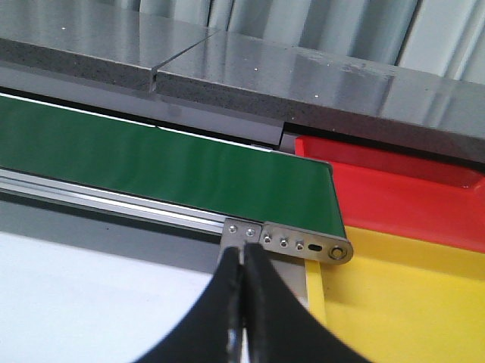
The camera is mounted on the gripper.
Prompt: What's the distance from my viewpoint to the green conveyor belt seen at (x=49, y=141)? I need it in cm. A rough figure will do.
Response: 38 cm

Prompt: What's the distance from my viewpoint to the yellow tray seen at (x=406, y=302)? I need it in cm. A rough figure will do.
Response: 36 cm

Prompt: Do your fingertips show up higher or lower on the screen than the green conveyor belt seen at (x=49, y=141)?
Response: lower

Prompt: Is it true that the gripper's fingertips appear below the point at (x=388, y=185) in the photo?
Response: yes

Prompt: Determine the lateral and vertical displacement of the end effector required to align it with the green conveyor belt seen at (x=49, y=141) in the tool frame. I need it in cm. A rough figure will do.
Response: left: 20 cm and down: 3 cm

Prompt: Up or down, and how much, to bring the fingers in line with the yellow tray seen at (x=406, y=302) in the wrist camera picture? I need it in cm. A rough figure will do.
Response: down: 17 cm

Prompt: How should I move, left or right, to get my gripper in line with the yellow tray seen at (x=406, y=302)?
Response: right

